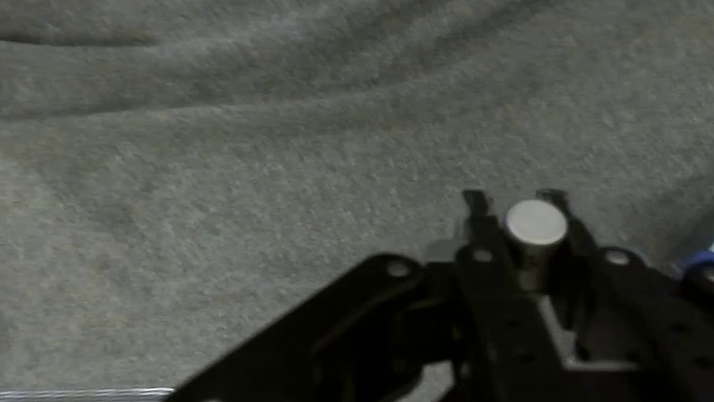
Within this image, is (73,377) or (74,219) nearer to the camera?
(74,219)

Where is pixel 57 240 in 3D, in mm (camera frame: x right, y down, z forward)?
(-181, 23, 383)

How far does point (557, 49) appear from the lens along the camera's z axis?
1.024 feet

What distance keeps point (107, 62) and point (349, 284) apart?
289 mm

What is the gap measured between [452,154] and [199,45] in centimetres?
15.4

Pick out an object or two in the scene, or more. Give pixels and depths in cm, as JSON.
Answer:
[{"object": "grey table", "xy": [258, 190], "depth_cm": 35.7}, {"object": "marker", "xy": [536, 224], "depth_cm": 14.1}]

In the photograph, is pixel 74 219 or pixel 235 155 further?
pixel 74 219

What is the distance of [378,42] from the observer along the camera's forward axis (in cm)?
32.5

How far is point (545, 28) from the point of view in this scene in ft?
1.018

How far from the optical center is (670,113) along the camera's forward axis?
1.025 feet

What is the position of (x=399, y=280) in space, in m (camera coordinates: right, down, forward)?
(0.008, 0.015, 0.115)

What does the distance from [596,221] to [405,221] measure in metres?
0.110

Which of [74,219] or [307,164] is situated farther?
[74,219]

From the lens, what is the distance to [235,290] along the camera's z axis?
14.75 inches

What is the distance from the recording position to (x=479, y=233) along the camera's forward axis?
0.140 meters

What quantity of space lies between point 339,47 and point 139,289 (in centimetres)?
19.4

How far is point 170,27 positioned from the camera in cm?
34.0

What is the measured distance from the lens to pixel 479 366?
0.093 m
